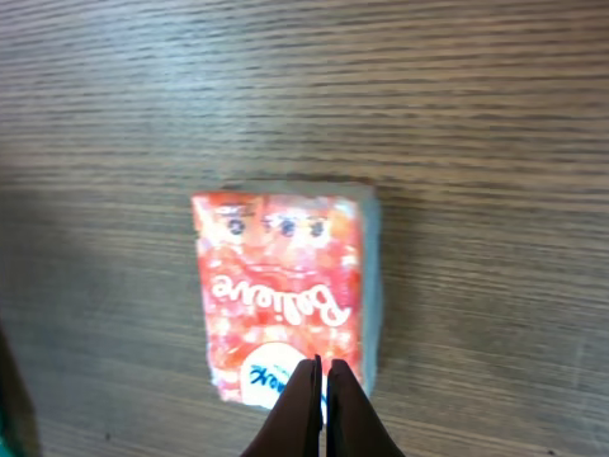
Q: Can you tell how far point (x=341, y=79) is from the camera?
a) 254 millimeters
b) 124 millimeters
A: b
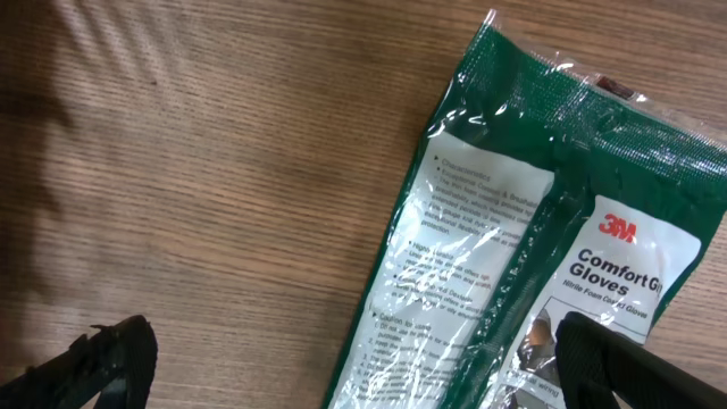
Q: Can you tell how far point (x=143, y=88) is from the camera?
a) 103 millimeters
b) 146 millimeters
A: b
